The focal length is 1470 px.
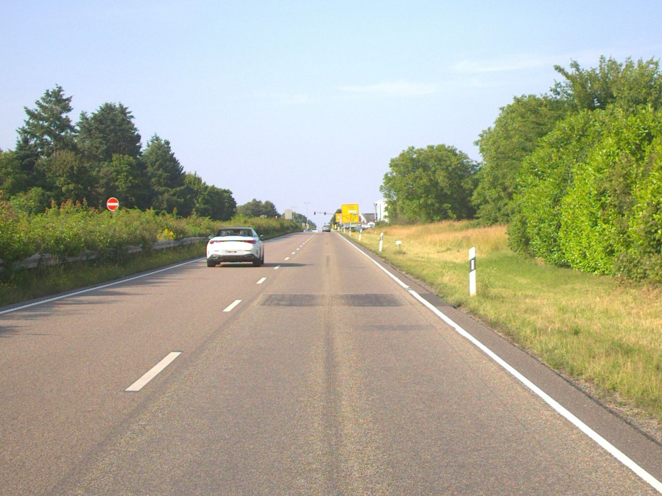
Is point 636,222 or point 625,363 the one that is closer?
point 625,363

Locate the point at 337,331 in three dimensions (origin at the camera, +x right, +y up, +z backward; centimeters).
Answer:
(10, -116, -2054)

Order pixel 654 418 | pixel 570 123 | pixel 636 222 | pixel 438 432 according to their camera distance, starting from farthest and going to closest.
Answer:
pixel 570 123
pixel 636 222
pixel 654 418
pixel 438 432

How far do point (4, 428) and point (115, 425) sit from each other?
2.68 ft

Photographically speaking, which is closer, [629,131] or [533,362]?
[533,362]

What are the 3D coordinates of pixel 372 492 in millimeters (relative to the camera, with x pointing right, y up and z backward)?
(235, -1391, -8420)

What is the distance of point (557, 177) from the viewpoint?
44971 millimetres

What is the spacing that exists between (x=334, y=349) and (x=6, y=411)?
6.53m

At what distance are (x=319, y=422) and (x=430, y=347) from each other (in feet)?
23.1

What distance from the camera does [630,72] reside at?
53429 millimetres

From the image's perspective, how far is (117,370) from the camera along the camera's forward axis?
49.7 ft

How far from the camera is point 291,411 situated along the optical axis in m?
11.8

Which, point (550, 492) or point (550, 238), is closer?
point (550, 492)

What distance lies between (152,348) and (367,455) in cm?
831

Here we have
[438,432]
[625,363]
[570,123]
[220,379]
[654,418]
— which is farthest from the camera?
[570,123]

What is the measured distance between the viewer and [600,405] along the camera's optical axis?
12.5 m

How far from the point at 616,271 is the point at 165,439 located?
99.6ft

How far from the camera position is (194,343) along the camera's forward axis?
18.4 meters

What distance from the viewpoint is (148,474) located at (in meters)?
8.95

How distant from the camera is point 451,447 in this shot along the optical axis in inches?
394

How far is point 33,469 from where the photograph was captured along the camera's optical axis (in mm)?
9156

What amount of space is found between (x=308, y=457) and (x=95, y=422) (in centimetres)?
233

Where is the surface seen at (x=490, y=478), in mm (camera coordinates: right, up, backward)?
(959, -1379, -8844)
